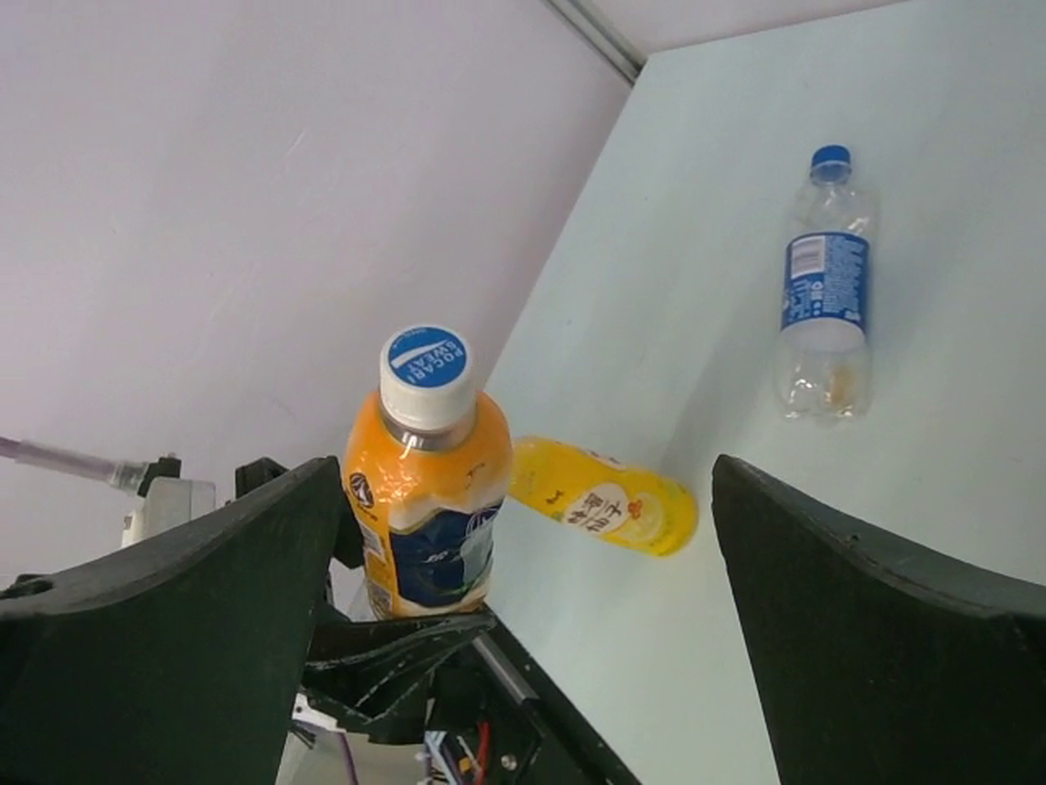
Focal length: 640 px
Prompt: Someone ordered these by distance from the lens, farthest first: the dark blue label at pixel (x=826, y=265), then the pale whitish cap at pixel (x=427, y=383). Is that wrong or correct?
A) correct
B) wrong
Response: A

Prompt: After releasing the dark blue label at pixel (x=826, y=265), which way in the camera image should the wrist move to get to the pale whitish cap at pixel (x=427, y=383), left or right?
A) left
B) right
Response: A

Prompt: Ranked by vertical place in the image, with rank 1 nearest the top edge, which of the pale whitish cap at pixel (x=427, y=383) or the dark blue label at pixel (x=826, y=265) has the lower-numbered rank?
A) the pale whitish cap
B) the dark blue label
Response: B

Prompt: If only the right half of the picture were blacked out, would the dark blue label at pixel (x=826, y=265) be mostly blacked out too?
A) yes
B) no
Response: A

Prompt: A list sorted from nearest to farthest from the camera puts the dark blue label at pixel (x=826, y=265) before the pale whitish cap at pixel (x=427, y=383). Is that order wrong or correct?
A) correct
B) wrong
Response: B

